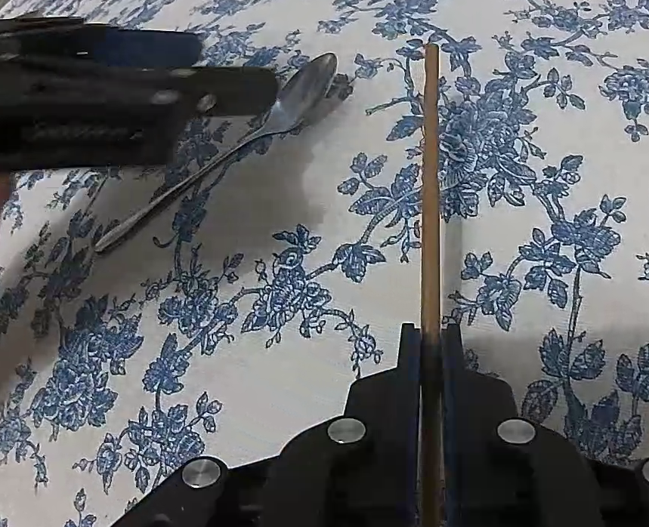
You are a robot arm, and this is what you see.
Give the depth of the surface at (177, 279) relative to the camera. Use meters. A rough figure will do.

0.19

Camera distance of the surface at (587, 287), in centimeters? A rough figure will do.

14

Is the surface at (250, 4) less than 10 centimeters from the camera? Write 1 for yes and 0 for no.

0

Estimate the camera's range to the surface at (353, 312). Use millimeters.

157

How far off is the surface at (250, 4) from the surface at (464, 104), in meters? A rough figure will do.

0.19

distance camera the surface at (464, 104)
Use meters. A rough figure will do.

0.19

